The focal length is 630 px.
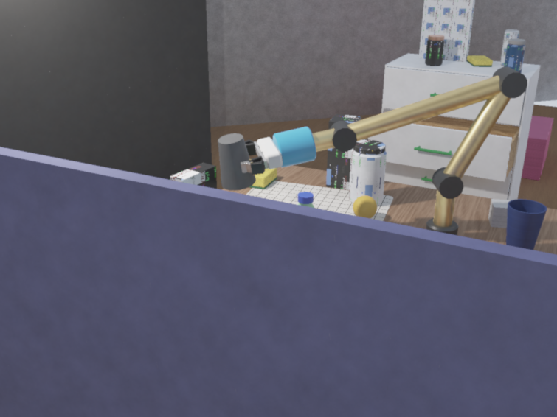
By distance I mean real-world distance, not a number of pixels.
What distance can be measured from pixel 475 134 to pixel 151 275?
0.837 m

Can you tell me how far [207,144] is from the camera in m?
1.930

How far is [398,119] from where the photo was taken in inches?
51.20

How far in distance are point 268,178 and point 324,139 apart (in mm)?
378

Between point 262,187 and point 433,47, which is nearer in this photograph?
point 262,187

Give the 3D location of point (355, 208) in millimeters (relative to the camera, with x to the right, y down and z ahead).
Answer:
(179, 1, 1465)

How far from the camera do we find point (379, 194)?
154.9cm

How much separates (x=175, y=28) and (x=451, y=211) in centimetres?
86.3

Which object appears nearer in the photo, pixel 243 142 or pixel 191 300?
pixel 191 300

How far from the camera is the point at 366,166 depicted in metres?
1.510

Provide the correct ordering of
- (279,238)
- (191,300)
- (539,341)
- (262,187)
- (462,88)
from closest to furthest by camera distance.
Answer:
(539,341), (279,238), (191,300), (462,88), (262,187)

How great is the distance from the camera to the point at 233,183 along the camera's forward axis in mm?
1300

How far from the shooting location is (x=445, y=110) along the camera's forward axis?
1.287 metres

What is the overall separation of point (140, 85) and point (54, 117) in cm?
30.0

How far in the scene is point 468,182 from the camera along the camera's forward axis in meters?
2.478

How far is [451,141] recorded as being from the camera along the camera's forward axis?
229.8 centimetres

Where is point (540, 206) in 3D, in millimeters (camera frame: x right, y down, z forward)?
(546, -4, 1322)
